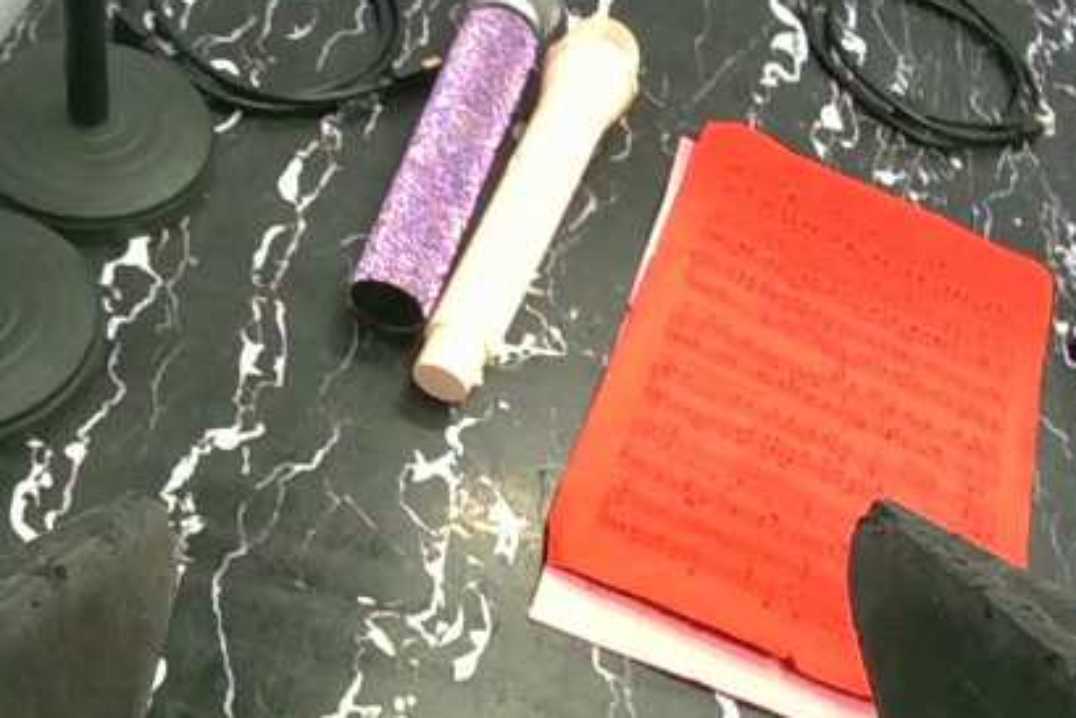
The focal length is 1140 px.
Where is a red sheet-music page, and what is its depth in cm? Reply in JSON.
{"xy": [814, 406], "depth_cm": 53.7}
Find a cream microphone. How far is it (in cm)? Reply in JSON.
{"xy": [524, 209], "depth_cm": 51.9}
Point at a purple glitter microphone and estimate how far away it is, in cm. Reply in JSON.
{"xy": [459, 169], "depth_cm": 51.6}
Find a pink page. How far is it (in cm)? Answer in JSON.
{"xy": [695, 661], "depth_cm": 45.0}
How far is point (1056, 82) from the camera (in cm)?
73.8
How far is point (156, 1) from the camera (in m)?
0.567
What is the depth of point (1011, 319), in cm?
60.3
